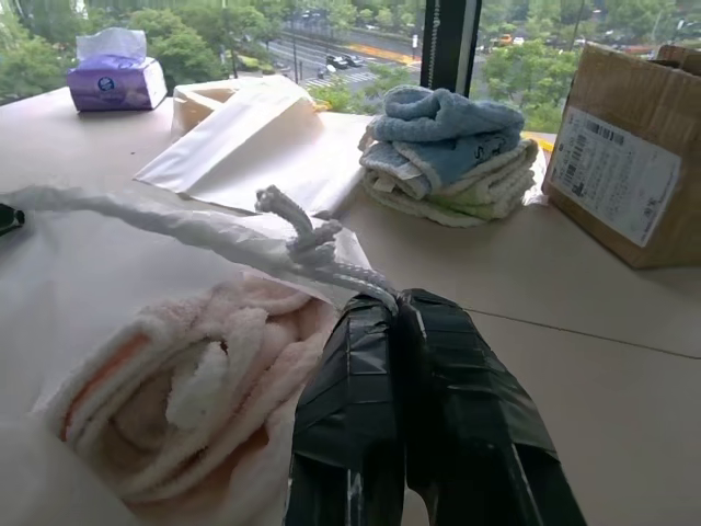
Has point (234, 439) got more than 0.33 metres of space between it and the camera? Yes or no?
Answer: No
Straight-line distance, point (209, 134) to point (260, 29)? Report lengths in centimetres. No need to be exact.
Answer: 56 centimetres
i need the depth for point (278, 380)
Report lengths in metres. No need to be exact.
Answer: 0.16 metres
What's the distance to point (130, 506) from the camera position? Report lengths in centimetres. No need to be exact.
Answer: 16 centimetres
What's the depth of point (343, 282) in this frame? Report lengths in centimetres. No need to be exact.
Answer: 9 centimetres
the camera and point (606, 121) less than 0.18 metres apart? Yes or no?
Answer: No
